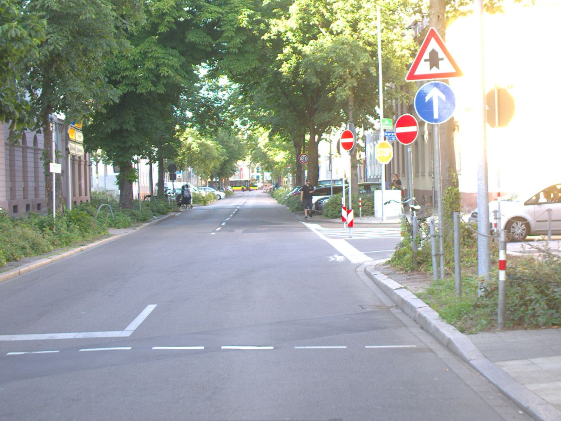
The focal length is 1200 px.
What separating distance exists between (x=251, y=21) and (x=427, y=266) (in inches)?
1245

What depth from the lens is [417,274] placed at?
18685 millimetres

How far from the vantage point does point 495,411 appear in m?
8.42

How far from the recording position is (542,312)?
483 inches

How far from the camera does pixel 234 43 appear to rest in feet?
169

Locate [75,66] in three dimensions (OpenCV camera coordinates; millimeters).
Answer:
(-5934, -4126, 34681)

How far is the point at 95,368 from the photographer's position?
34.0 ft

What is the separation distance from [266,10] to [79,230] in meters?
20.1

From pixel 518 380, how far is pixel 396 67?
4088 centimetres

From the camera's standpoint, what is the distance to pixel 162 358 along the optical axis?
11.0 metres

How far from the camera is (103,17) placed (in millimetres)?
33639

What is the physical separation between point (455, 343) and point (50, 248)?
18.3 meters

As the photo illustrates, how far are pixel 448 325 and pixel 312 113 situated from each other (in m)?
51.9

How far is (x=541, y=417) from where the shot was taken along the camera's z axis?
8.15 metres

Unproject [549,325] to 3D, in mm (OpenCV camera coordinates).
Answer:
(2672, 1130, 11945)

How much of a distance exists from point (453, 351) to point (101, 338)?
12.1 feet

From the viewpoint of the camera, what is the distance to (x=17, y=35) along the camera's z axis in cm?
2216

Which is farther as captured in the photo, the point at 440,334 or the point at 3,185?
the point at 3,185

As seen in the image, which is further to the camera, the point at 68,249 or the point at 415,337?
the point at 68,249

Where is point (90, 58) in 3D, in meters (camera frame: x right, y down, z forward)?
(-5.36, -4.25, 33.83)

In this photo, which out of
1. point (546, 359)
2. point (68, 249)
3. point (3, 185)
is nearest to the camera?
point (546, 359)

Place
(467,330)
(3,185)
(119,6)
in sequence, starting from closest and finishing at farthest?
(467,330) < (119,6) < (3,185)

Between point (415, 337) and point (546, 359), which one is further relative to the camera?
point (415, 337)
